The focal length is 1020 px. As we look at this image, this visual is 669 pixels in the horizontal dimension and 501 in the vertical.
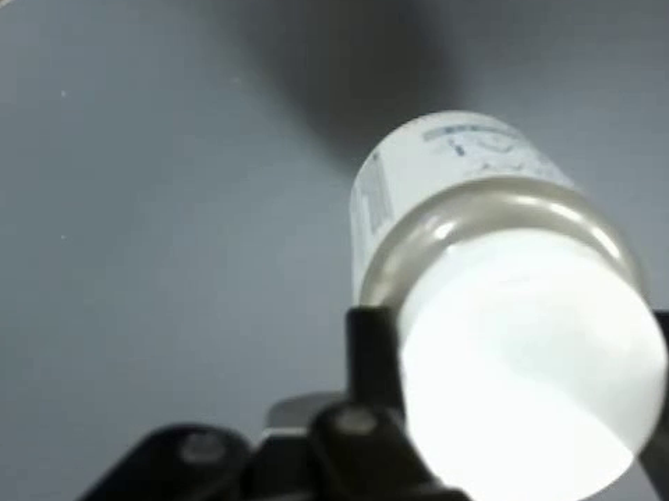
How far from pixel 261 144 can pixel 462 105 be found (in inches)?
2.44

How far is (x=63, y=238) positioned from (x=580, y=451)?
20.8 centimetres

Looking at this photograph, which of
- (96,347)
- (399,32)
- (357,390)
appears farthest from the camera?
(96,347)

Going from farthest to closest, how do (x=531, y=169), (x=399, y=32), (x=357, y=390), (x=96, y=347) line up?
(x=96, y=347)
(x=399, y=32)
(x=531, y=169)
(x=357, y=390)

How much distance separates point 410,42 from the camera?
0.997 feet

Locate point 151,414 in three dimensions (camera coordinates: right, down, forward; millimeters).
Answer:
(-60, 54, 335)

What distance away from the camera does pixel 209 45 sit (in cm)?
30.3

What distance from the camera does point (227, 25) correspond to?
0.30 metres

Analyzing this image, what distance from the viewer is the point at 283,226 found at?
12.54 inches

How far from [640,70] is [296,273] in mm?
122

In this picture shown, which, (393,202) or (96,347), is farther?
(96,347)

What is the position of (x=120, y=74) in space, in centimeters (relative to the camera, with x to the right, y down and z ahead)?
(-6.4, -5.2, 30.4)

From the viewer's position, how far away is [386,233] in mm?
173

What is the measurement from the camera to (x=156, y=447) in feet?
0.39

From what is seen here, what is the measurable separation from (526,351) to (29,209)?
0.21 metres

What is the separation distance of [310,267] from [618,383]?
7.08 inches

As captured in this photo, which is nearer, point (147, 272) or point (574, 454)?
point (574, 454)

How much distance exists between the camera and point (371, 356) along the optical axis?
147 mm

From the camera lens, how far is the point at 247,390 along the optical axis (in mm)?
334

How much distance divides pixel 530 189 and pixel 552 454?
4.4 centimetres

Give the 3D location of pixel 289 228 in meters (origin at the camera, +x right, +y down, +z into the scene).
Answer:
(-0.014, -0.007, 0.319)

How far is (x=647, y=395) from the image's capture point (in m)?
0.15
